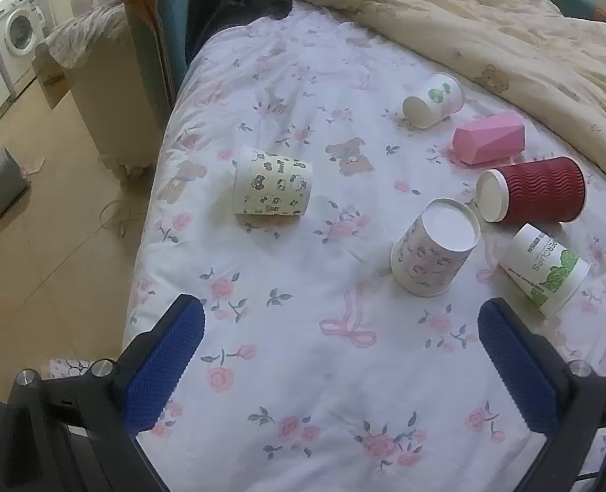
If I drew a straight line from the floral bed sheet near (316, 373) to the cream duvet near (574, 43), how long would it be?
101.4 cm

Tell me how far it is between the white patterned cup near (436, 245) and the red ribbed cup near (532, 190).
15.8 cm

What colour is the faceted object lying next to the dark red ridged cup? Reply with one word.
Pink

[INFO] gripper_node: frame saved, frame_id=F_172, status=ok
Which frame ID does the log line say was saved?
The saved frame ID is F_172.

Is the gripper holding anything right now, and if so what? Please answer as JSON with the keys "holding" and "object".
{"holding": false, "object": null}

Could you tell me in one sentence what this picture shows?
Several paper cups and a small pink object are spread out on a floral bedsheet, with a two-fingered gripper reaching in from the bottom of the view.

